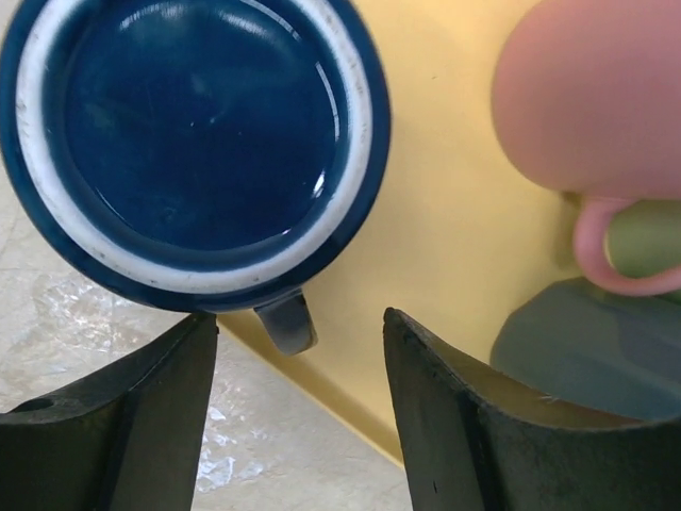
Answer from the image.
**Question:** If the blue mug seen at (196, 139) were nudged slightly rightward in the image, would it get farther sideways from the pink mug seen at (632, 96)?
**Answer:** no

**Question:** Split the photo with one vertical cut so the blue mug seen at (196, 139) and the pink mug seen at (632, 96) land in different parts: is the pink mug seen at (632, 96) in the right or left part?
**Answer:** right

